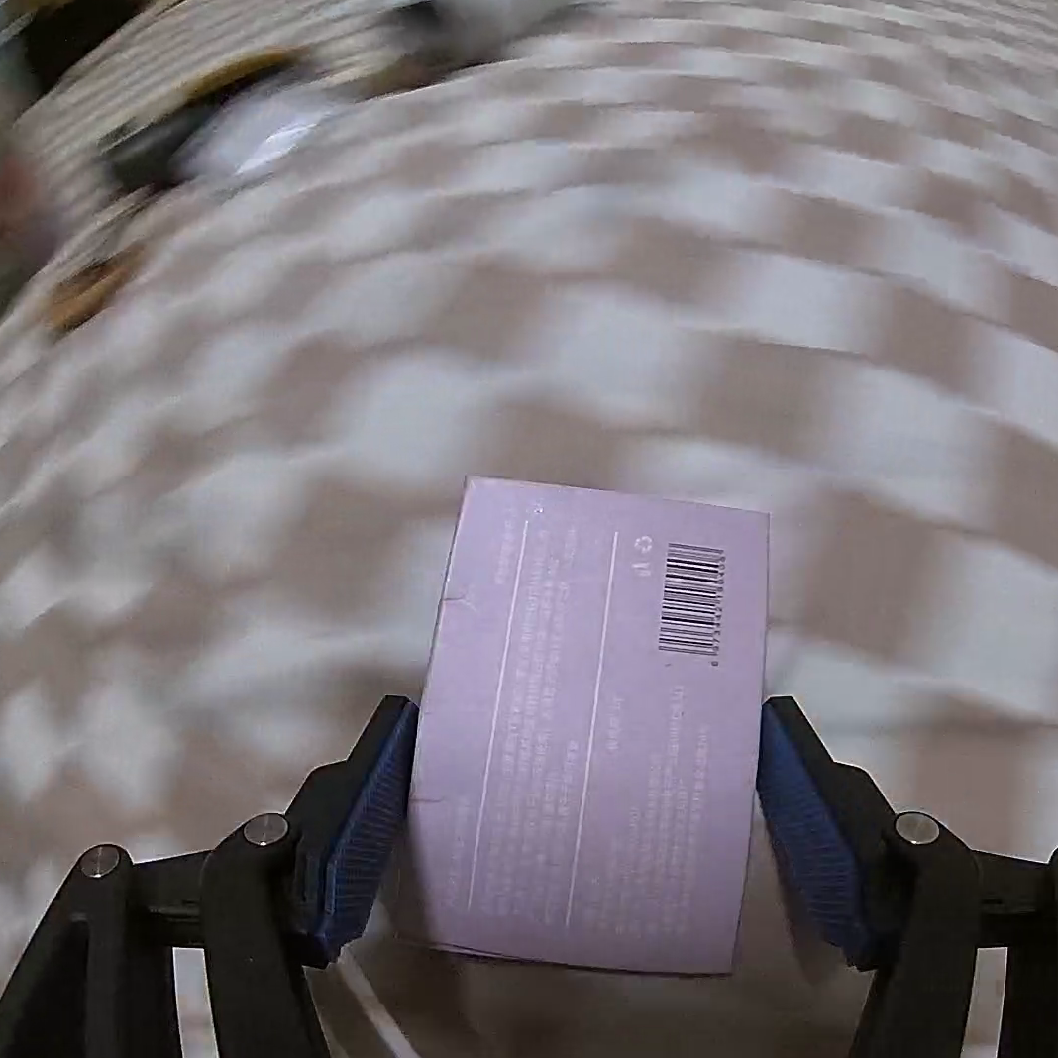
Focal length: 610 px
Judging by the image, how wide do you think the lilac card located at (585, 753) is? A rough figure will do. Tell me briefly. roughly 6cm
